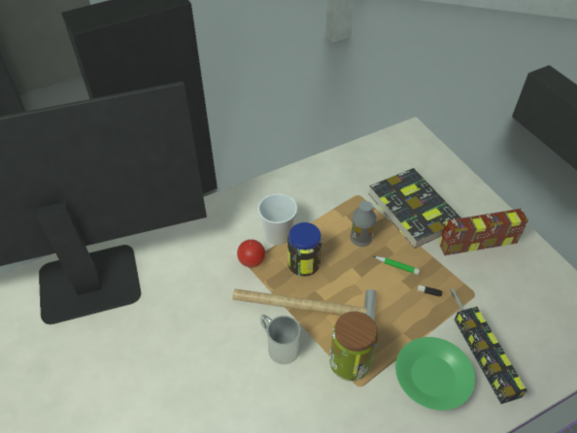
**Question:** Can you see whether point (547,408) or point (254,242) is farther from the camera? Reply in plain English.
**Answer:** Point (254,242) lies farther out.

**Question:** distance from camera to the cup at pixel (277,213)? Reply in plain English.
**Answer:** The camera is 1.40m from the cup at pixel (277,213).

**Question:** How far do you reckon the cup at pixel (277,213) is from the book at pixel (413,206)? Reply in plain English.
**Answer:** About 0.34m apart.

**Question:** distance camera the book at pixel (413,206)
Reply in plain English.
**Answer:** Estimated at 1.43m.

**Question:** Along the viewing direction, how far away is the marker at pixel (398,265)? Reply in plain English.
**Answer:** 1.33m or so.

